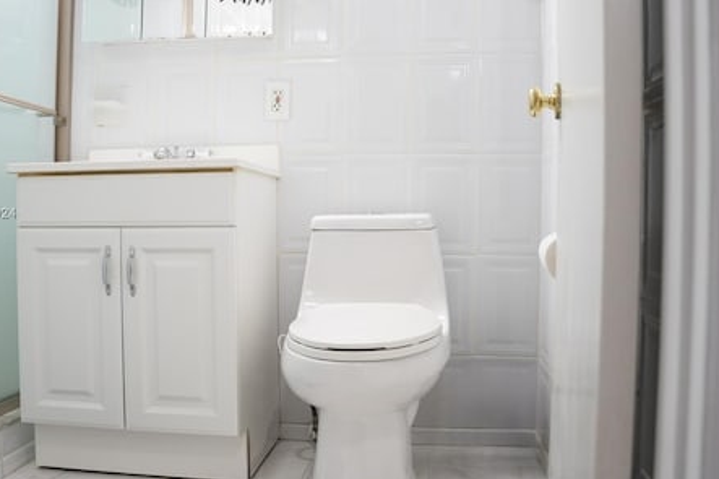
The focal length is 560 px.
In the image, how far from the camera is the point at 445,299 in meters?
1.68

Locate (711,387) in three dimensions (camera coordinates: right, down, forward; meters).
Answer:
(0.26, 0.11, 0.43)

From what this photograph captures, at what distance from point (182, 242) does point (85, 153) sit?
774mm

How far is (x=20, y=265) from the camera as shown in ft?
5.06

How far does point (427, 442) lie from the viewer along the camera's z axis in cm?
188

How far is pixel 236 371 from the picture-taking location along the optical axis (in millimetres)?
1493

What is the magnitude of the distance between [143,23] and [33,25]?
1.17 ft

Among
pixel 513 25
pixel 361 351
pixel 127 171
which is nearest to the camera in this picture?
pixel 361 351

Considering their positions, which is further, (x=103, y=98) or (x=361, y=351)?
(x=103, y=98)

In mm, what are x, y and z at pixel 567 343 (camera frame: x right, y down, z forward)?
(275, 137, 771)

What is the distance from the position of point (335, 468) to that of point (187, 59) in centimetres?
141

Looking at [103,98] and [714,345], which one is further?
[103,98]

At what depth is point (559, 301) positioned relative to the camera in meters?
0.84

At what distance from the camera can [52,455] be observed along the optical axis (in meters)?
1.62

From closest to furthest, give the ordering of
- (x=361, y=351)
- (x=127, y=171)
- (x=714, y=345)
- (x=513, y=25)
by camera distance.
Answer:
(x=714, y=345), (x=361, y=351), (x=127, y=171), (x=513, y=25)

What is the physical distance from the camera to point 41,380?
5.10 feet

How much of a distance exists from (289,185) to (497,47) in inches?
32.2

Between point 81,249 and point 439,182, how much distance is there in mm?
1107

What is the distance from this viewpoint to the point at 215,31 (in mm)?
1891

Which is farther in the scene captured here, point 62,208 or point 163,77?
point 163,77

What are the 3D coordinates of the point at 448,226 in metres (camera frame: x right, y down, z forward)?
(0.29, -0.04, 1.86)

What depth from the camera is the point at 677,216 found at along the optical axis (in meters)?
0.45

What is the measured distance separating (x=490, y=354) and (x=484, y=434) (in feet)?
0.84
